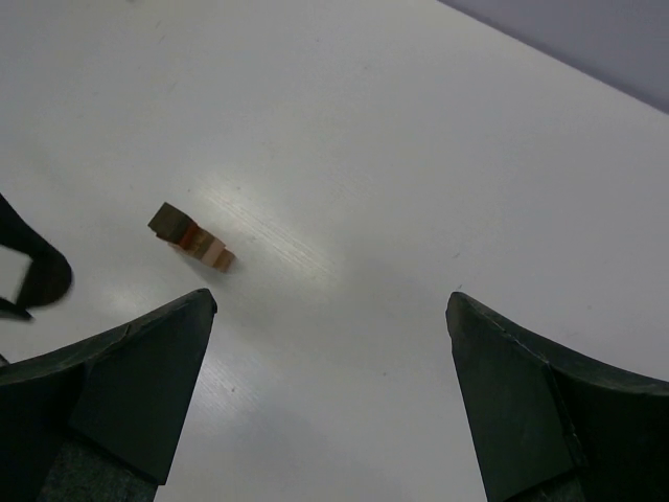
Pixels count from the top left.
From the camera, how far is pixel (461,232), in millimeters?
Roughly 466 mm
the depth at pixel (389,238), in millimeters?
Roughly 470 mm
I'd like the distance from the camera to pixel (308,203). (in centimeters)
Roughly 49.1 cm
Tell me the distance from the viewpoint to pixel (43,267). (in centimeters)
Roughly 24.3 cm
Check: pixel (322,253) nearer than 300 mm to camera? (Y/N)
N
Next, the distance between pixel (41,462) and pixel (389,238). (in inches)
Roughly 16.5 in
